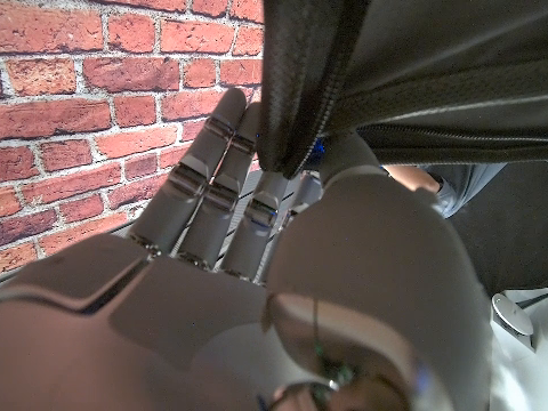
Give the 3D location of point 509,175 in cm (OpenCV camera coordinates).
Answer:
(137.3, -16.0, 161.2)

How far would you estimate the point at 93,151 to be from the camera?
506mm

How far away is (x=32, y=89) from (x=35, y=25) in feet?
0.30

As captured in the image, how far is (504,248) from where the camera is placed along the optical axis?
1762 mm

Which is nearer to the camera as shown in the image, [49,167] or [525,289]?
[49,167]

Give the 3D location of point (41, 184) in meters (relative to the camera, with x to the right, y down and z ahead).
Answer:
(-0.460, -0.038, 0.468)

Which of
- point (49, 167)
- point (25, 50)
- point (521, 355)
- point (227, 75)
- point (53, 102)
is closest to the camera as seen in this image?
point (25, 50)

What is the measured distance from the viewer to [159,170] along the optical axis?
657mm

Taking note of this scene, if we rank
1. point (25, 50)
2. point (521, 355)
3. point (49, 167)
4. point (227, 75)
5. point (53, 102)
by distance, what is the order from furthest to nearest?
1. point (521, 355)
2. point (227, 75)
3. point (49, 167)
4. point (53, 102)
5. point (25, 50)

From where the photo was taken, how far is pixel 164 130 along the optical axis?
605mm

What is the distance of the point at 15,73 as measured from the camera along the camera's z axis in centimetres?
36.0

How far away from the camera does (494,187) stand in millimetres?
1671

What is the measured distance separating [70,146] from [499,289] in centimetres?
248.1

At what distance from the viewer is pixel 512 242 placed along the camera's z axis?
1.73 m

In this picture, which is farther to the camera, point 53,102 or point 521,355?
point 521,355

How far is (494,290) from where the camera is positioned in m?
1.88

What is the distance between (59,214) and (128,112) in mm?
257

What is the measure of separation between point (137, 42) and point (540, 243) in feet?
7.38

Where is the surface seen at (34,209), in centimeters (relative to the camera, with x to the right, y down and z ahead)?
(-49.0, 0.8, 48.2)

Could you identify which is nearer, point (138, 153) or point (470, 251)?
point (138, 153)

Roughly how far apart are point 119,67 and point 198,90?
185mm

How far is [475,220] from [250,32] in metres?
1.87

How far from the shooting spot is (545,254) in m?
1.66
